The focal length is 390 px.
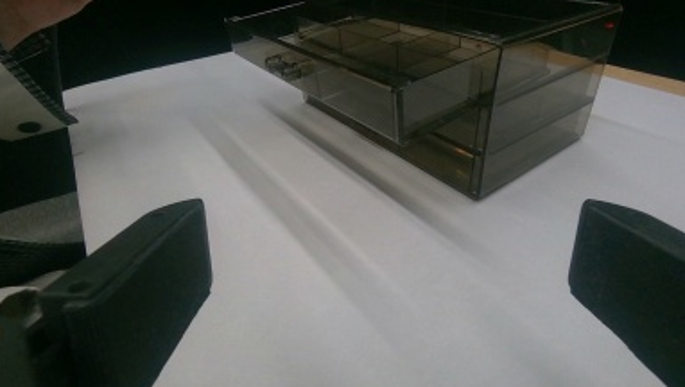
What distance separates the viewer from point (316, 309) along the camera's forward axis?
0.658ft

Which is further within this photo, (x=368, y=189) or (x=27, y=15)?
(x=27, y=15)

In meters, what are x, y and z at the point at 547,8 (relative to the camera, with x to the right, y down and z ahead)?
(0.151, -0.137, 0.281)

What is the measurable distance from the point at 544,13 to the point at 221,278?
29.1 cm

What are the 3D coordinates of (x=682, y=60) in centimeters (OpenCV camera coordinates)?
(123.4, -48.6, 138.7)

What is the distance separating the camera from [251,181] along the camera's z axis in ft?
0.986

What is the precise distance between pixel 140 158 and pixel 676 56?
5.950ft

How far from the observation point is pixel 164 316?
0.073m

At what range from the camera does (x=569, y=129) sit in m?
0.294

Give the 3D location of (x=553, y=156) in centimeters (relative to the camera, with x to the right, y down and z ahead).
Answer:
(16.4, -2.9, 30.0)

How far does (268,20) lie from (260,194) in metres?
0.162

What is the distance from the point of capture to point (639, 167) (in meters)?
0.284

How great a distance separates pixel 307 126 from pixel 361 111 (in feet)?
0.550

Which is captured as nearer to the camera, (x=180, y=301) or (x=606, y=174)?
(x=180, y=301)

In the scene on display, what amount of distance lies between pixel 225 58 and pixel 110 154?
0.273 m

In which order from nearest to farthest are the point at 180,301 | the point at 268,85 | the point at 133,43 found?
the point at 180,301, the point at 268,85, the point at 133,43

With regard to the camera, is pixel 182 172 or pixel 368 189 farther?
pixel 182 172

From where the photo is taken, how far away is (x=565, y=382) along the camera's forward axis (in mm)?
161

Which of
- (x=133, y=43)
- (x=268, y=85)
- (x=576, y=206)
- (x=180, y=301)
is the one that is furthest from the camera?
(x=133, y=43)

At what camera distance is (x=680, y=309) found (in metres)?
0.064

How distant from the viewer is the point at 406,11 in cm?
38.0

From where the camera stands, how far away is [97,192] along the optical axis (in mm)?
304

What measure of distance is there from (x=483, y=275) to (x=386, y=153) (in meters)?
0.141
